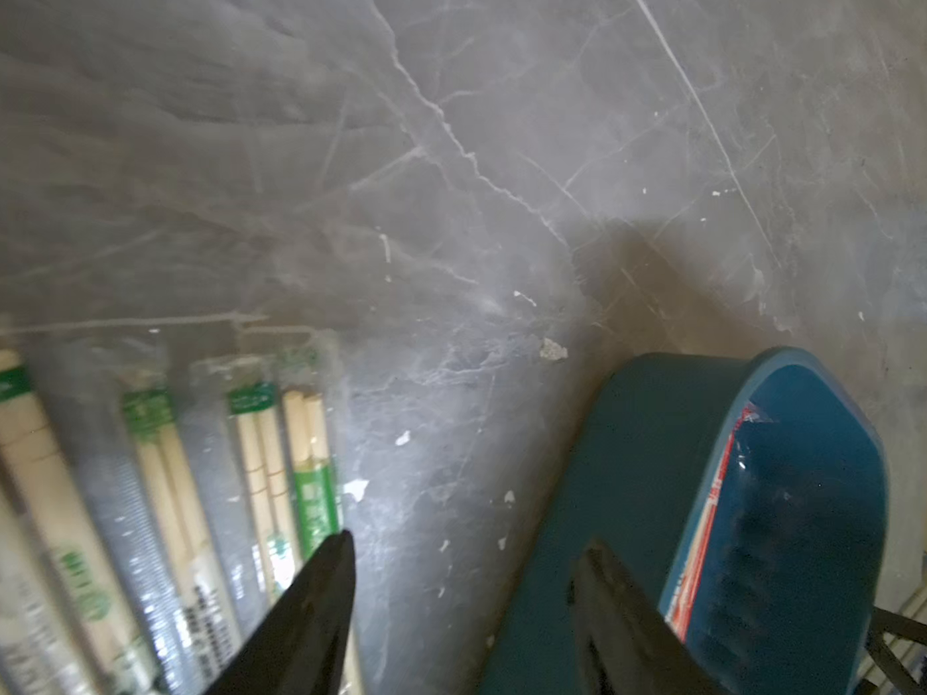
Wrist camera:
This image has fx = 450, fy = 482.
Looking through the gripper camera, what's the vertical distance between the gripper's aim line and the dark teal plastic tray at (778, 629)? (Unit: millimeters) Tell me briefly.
Moving 150 millimeters down aligns it.

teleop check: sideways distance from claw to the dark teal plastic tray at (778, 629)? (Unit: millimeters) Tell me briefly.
Best guess: 165 millimeters right.

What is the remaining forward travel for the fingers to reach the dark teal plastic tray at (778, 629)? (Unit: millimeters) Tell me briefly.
71 millimeters along the approach axis.

